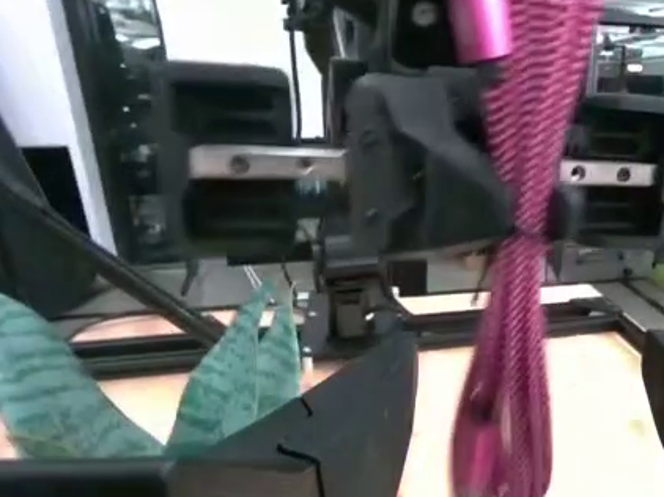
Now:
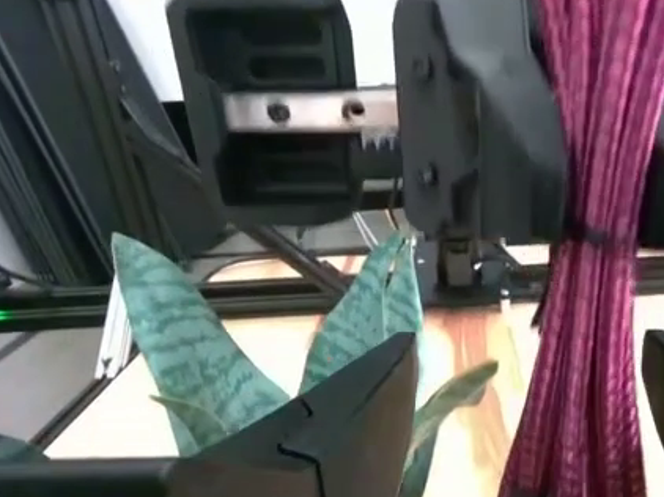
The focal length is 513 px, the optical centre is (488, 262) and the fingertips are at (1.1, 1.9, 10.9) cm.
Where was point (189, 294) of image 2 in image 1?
[53, 344]
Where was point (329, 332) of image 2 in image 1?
[204, 375]
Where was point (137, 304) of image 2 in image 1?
out of view
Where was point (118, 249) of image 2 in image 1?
out of view
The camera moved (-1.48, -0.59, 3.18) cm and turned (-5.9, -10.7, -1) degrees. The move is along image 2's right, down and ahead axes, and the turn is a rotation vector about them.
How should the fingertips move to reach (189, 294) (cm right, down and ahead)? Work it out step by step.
Same point in image 1: (53, 344)
Lens distortion: small
Without the rotation = (53, 344) rotated by (5.9, 10.7, 1) degrees = (199, 278)
Parallax in y = 278 - 294 = -16 px
Pixels from centre = 278 - 262 = 16 px
Depth = (focal length * move down - pixels from centre * move ahead) / parallax = (513 * (-0.59) - 16 * 3.18) / (-16) = (-302.67 - 50.88) / (-16) = -353.55 / (-16) = 22.1 cm
Right of the camera = (x - centre x) * depth / focal length = (189 - 488) * 22.1 / 513 = -12.9 cm
Down from the camera = (y - centre y) * depth / focal length = (294 - 262) * 22.1 / 513 = 1.4 cm
Offset = (right, down, depth) - fingertips = (-12.9, 1.4, 22.1) - (1.1, 1.9, 10.9) = (-14.0, -0.5, 11.2) cm
Would the fingertips close on that exact spot? no
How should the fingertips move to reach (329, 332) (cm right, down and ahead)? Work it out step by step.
Same point in image 1: (204, 375)
Lens distortion: small
Without the rotation = (204, 375) rotated by (5.9, 10.7, 1) degrees = (321, 310)
Parallax in y = 310 - 332 = -22 px
Pixels from centre = 310 - 262 = 48 px
Depth = (focal length * move down - pixels from centre * move ahead) / parallax = (513 * (-0.59) - 48 * 3.18) / (-22) = (-302.67 - 152.64) / (-22) = -455.31 / (-22) = 20.7 cm
Right of the camera = (x - centre x) * depth / focal length = (329 - 488) * 20.7 / 513 = -6.4 cm
Down from the camera = (y - centre y) * depth / focal length = (332 - 262) * 20.7 / 513 = 2.8 cm
Offset = (right, down, depth) - fingertips = (-6.4, 2.8, 20.7) - (1.1, 1.9, 10.9) = (-7.5, 0.9, 9.8) cm
Would the fingertips close on that exact spot? no
